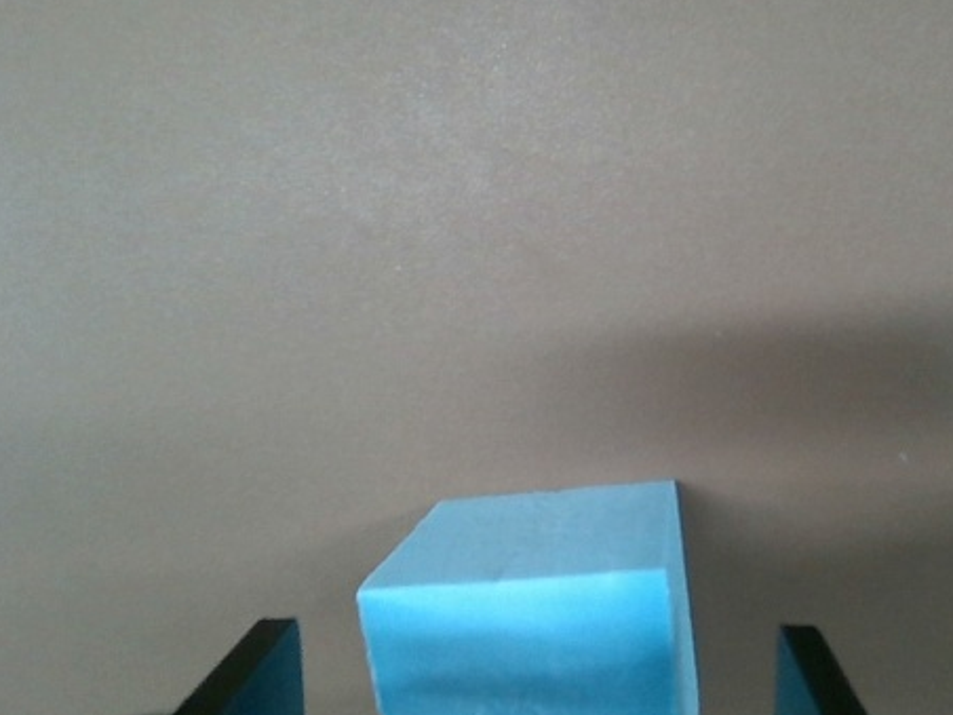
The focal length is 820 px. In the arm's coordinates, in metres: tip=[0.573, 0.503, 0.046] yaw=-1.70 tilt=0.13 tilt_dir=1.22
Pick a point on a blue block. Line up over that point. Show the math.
Blue block: pixel (532, 682)
Spot straight below the gripper: (546, 642)
Error right in the picture ≈ 0.001 m
Error up in the picture ≈ 0.001 m
Picture right, in the arm's axes = (cos(yaw), sin(yaw)) = (cos(-1.70), sin(-1.70)) = (-0.129, -0.992)
Picture up, in the arm's axes = (-sin(yaw), cos(yaw)) = (0.992, -0.129)
Move = error right × picture right + error up × picture up = 0.001 × (-0.129, -0.992) + 0.001 × (0.992, -0.129) = (0.001, -0.001) m
New position = tip + move = (0.573, 0.503) + (0.001, -0.001) = (0.574, 0.502) m
Length of the move = √(0.001² + (-0.001)²) = 0.001 m
Lined up before the move (within 0.02 m)? 0.001 < 0.02, so yes
